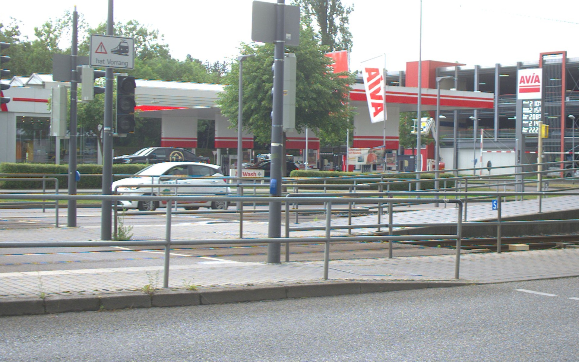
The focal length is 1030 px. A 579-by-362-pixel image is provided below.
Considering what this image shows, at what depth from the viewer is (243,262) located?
13166mm

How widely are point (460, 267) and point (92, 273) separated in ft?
16.1

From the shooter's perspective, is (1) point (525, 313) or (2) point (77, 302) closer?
(2) point (77, 302)

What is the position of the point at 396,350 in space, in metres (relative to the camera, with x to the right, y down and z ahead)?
(0.86, 1.37, 8.21)

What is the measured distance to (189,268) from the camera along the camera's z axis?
1217cm

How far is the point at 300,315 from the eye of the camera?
9.77 metres

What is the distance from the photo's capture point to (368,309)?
10107 millimetres

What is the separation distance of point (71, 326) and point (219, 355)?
158 centimetres

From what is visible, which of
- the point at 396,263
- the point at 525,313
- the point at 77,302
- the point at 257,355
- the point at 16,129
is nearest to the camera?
the point at 257,355

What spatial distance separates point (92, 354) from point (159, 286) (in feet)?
7.98

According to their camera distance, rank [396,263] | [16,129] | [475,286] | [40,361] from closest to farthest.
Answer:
1. [40,361]
2. [475,286]
3. [396,263]
4. [16,129]

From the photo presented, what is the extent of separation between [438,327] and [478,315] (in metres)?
0.99

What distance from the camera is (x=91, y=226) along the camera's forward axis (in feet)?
64.2

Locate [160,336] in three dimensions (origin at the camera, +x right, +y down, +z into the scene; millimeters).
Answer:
(-1023, 1273, 8315)

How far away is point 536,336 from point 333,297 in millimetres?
2384

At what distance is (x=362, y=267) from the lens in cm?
1307

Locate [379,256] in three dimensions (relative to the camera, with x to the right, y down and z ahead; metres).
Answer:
(1.28, 1.10, 14.41)

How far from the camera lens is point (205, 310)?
9.72 meters

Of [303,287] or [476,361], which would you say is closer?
[476,361]

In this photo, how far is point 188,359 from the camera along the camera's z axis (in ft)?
24.8

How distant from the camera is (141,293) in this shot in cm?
981

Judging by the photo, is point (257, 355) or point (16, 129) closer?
point (257, 355)

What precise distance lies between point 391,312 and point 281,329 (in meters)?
1.50
